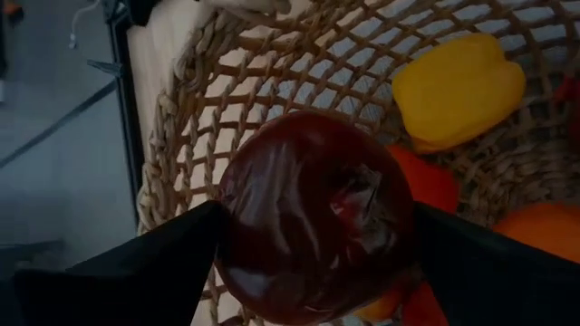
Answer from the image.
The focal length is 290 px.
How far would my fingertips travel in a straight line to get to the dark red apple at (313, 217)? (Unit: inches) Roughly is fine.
roughly 1 inch
